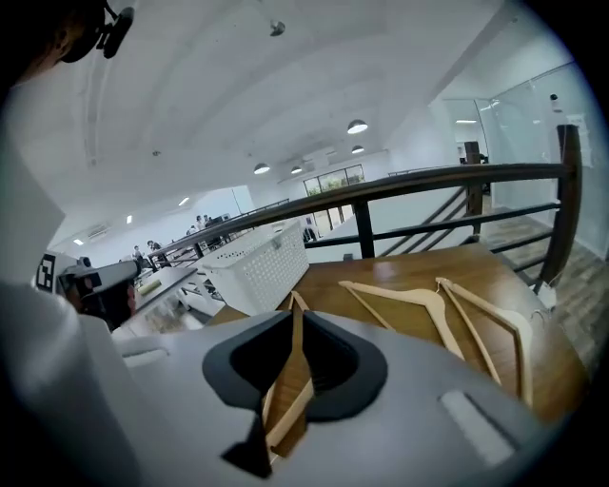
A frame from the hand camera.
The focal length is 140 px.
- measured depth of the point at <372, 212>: 189 cm
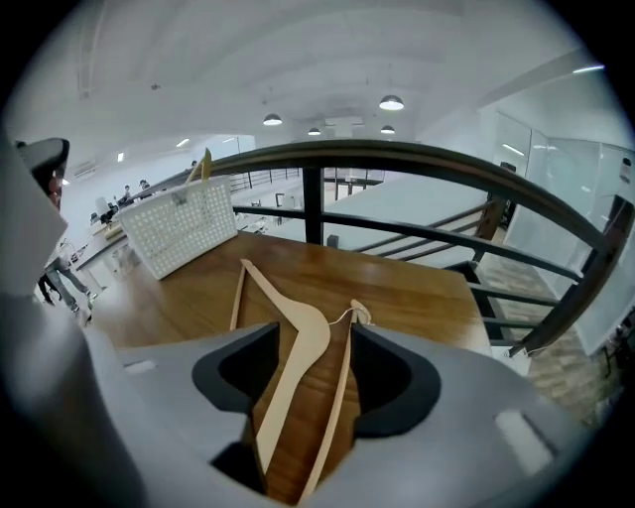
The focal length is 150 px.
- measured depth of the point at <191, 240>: 38 cm
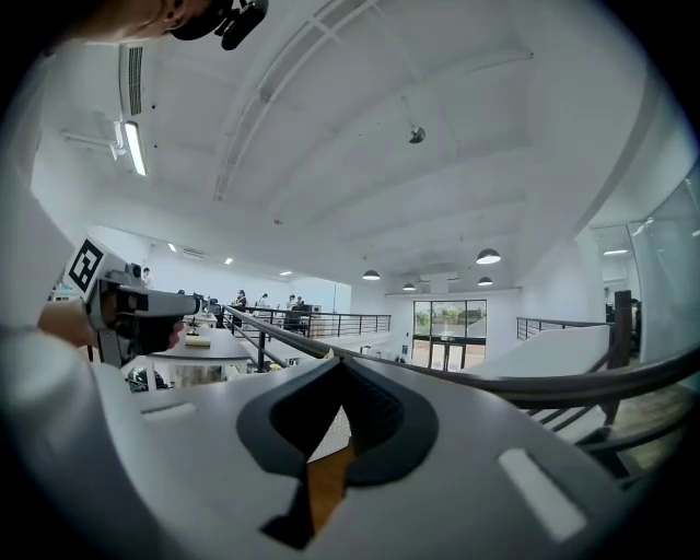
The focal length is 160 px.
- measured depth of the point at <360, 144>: 219 cm
